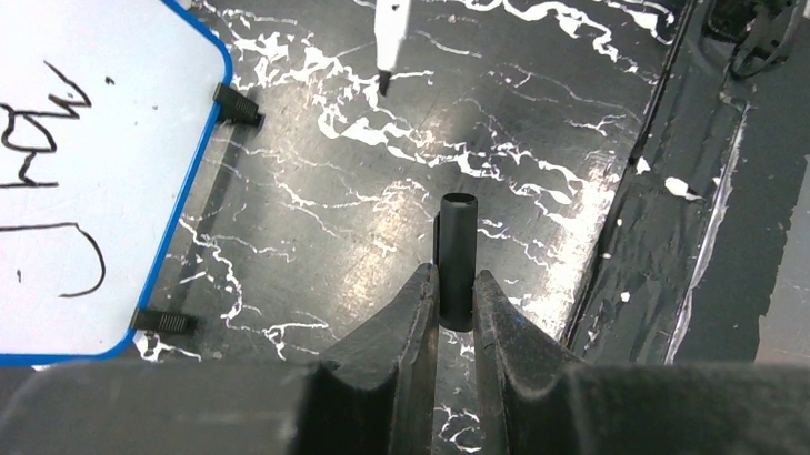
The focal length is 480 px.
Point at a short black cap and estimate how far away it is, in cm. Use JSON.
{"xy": [456, 263], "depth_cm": 14.0}
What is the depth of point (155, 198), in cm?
28.7
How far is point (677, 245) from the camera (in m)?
0.337
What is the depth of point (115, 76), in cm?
25.4
